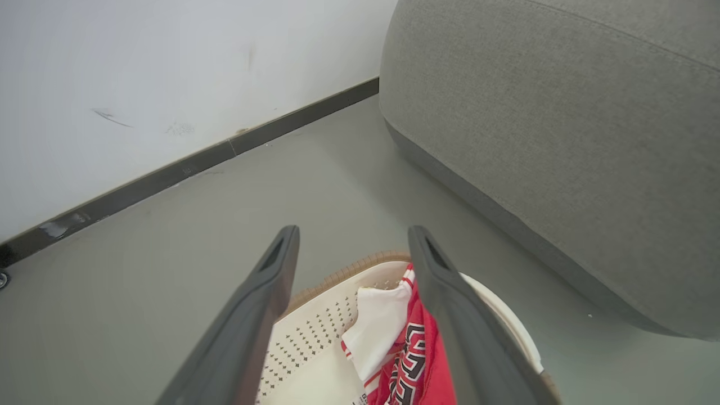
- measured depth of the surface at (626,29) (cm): 22
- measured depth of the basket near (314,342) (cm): 35
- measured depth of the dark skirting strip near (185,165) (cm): 59
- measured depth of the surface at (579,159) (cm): 27
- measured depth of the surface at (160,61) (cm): 45
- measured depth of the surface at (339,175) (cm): 61
